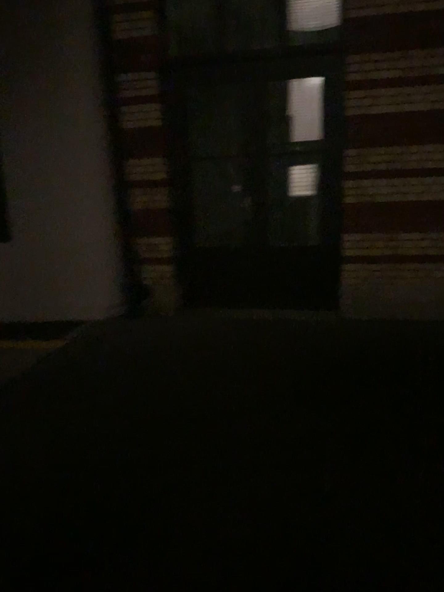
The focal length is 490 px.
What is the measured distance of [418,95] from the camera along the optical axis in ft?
13.9

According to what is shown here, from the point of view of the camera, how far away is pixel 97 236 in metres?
5.00

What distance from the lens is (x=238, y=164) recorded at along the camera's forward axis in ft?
16.3

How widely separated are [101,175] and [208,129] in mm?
1155

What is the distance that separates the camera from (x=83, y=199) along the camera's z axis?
492cm

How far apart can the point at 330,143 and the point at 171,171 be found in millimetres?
1579

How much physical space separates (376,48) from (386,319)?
7.86ft

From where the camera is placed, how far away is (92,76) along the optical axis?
4.66 metres

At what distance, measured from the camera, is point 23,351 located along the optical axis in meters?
4.32

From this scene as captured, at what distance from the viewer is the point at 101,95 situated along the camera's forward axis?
4.71 meters

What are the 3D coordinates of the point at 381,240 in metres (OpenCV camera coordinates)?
(1.49, -0.45, 4.59)

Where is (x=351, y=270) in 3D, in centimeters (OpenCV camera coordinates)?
(125, -18, 472)

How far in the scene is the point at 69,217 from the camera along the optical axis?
493 cm

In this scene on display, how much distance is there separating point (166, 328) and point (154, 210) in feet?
3.97

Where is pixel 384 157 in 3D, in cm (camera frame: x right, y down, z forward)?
(146, -118, 442)

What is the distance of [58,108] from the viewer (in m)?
4.72
